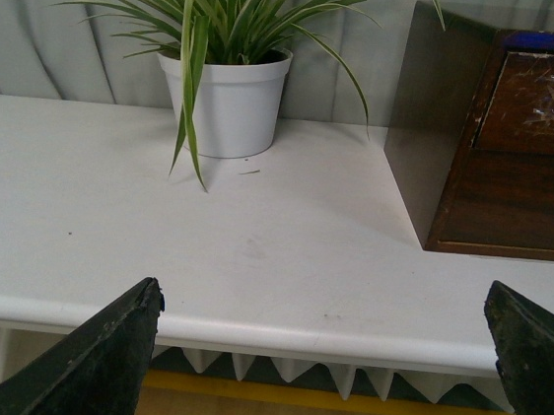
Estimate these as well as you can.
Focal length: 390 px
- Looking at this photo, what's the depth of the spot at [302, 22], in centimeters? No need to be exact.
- 61 centimeters.
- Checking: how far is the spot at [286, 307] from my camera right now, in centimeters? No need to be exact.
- 33 centimeters.
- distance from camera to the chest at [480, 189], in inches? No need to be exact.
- 14 inches.
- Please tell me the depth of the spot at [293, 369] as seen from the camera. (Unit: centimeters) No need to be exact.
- 105 centimeters.
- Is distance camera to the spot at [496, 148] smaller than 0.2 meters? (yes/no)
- No.
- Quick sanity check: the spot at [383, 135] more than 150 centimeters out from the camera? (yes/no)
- No.
